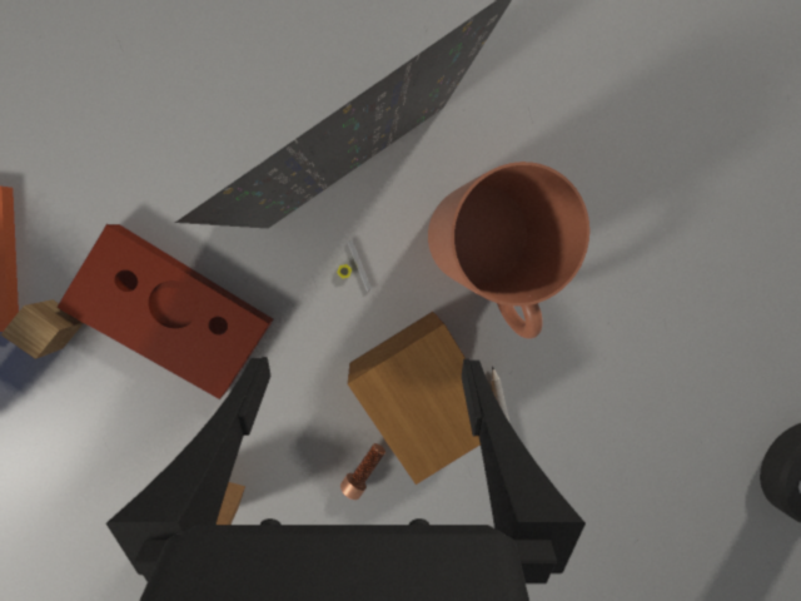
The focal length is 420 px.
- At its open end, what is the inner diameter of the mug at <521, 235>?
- 74 mm.
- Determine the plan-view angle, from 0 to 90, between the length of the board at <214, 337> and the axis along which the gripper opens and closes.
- 33°.
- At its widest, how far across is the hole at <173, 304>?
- 33 mm.
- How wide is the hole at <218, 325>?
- 13 mm.
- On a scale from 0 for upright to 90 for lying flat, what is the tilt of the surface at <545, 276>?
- 1°.
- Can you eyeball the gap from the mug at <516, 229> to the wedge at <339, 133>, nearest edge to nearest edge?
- 51 mm.
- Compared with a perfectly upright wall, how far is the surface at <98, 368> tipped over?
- 90°.
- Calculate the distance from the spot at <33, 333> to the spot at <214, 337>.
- 111 mm.
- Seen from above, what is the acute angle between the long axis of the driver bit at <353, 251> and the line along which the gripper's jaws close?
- 68°.
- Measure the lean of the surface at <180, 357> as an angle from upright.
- 90°.
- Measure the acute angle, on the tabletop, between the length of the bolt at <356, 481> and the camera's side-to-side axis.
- 56°.
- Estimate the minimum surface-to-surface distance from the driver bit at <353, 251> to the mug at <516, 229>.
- 51 mm.
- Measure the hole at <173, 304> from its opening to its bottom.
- 4 mm.
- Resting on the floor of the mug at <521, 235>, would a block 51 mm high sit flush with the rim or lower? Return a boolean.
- True
